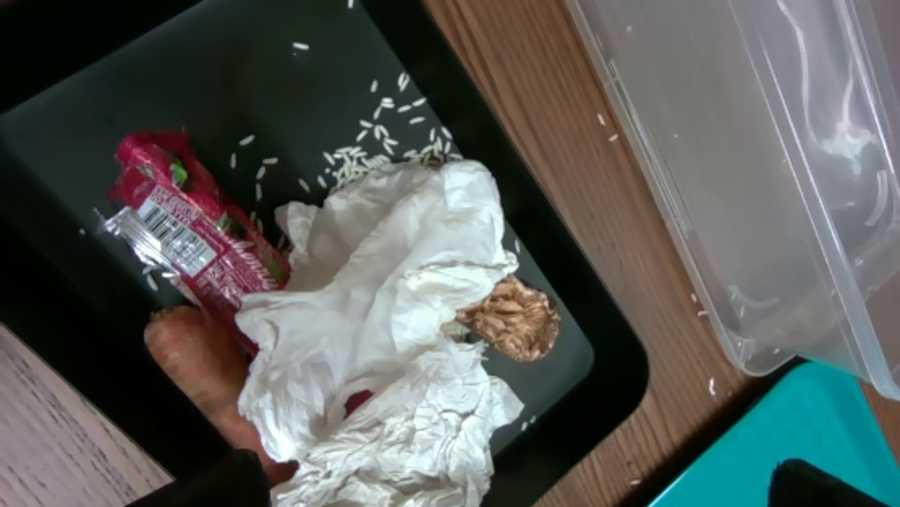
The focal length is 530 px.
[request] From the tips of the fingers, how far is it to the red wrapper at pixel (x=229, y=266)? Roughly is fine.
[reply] It's 15 cm.
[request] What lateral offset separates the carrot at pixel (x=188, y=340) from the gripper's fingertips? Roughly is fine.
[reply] I'd say 13 cm to the left.
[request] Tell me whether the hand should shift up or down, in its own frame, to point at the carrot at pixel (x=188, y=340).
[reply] Move the gripper down.
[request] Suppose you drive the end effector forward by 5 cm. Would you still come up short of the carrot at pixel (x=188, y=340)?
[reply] Yes.
